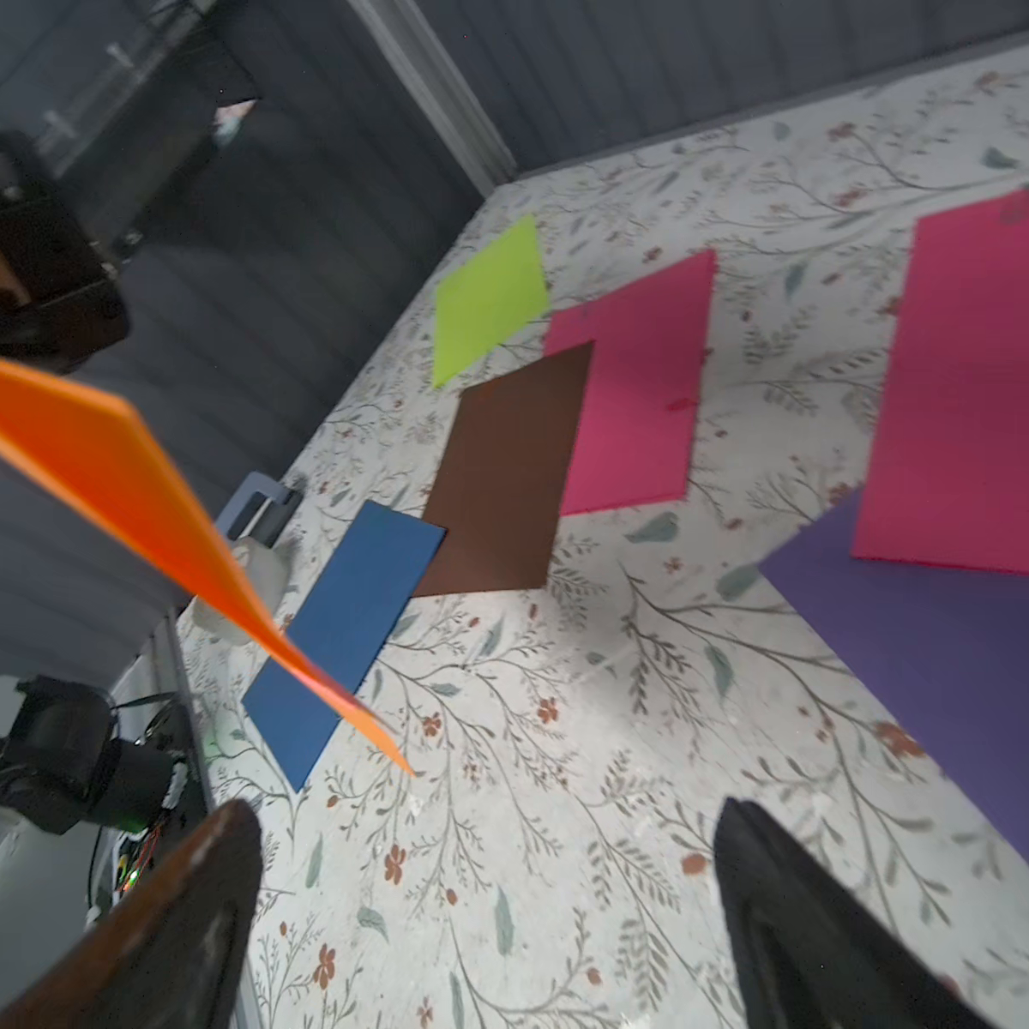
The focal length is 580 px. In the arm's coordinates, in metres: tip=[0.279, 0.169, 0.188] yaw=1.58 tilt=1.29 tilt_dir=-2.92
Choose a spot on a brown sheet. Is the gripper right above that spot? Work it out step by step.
Brown sheet: at (499, 484)
Spot straight below the gripper: (799, 975)
Error right in the picture ≈ -0.126 m
Error up in the picture ≈ 0.296 m
Picture right, in the arm's axes = (cos(yaw), sin(yaw)) = (cos(1.58), sin(1.58)) = (-0.009, 1.000)
Picture up, in the arm's axes = (-sin(yaw), cos(yaw)) = (-1.000, -0.009)
Move = error right * picture right + error up * picture up = -0.126 * (-0.009, 1.000) + 0.296 * (-1.000, -0.009) = (-0.295, -0.129) m
Goal = tip + move = (0.279, 0.169) + (-0.295, -0.129) = (-0.016, 0.040) m
Length of the move = sqrt((-0.295)^2 + (-0.129)^2) = 0.322 m
Lined up (within 0.02 m)? 0.322 >= 0.02, so no
